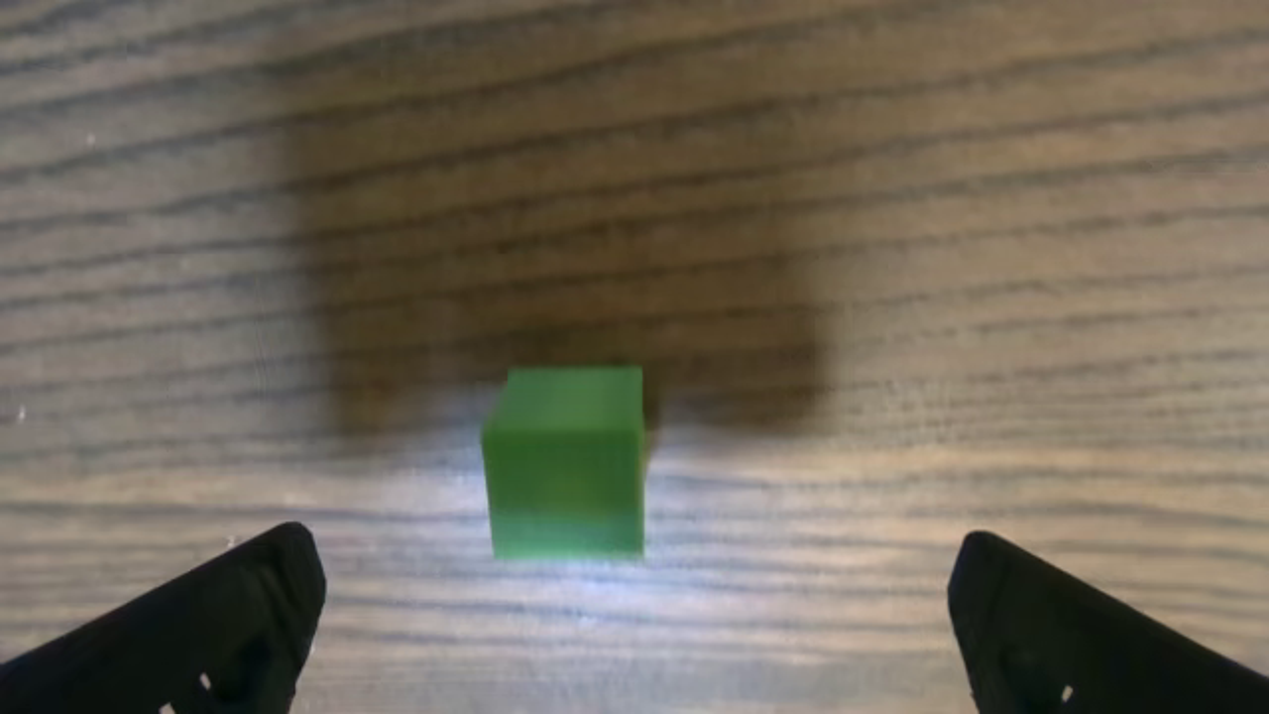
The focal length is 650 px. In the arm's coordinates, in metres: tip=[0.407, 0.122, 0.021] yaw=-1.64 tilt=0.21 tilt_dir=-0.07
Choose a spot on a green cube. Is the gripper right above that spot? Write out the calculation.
Green cube: at (570, 461)
Spot straight below the gripper: (634, 528)
Error right in the picture: about -0.011 m
Error up in the picture: about 0.011 m
Picture right, in the arm's axes = (cos(yaw), sin(yaw)) = (cos(-1.64), sin(-1.64)) = (-0.069, -0.998)
Picture up, in the arm's axes = (-sin(yaw), cos(yaw)) = (0.998, -0.069)
Move = error right * picture right + error up * picture up = -0.011 * (-0.069, -0.998) + 0.011 * (0.998, -0.069) = (0.012, 0.010) m
Target = tip + move = (0.407, 0.122) + (0.012, 0.010) = (0.419, 0.132) m
Distance to move = sqrt(0.012^2 + 0.010^2) = 0.016 m
Lined up (within 0.02 m)? 0.016 < 0.02, so yes
